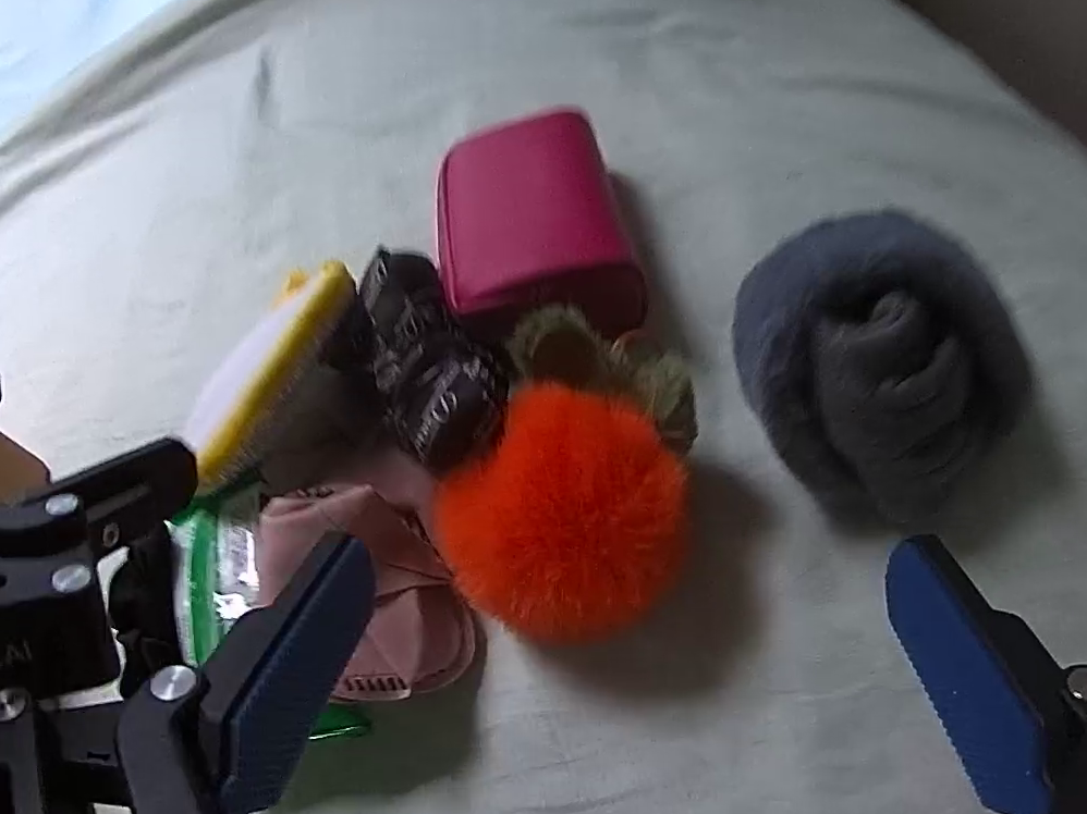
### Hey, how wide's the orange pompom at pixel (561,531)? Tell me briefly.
Something like 5.7 cm.

